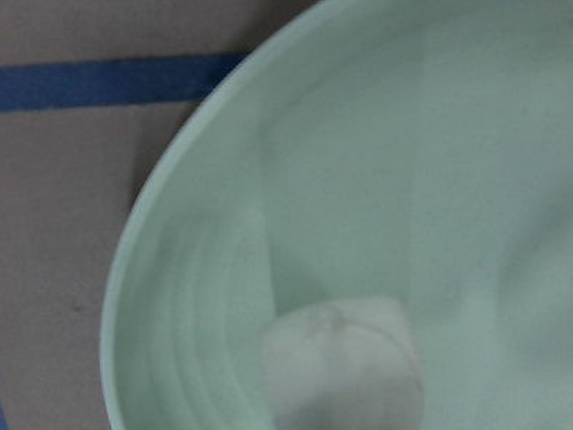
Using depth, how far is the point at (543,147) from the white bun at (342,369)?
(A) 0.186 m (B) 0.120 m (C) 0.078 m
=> C
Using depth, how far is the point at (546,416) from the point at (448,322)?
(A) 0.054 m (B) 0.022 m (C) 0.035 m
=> A
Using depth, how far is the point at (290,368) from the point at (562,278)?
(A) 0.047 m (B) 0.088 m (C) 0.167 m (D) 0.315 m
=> B
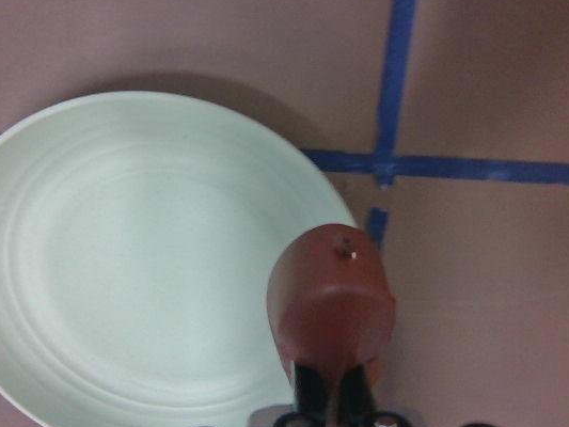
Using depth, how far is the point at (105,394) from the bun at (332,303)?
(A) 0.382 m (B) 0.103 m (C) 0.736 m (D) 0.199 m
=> D
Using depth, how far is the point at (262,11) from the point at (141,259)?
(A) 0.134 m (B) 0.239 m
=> A
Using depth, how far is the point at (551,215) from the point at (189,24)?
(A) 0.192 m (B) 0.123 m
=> A
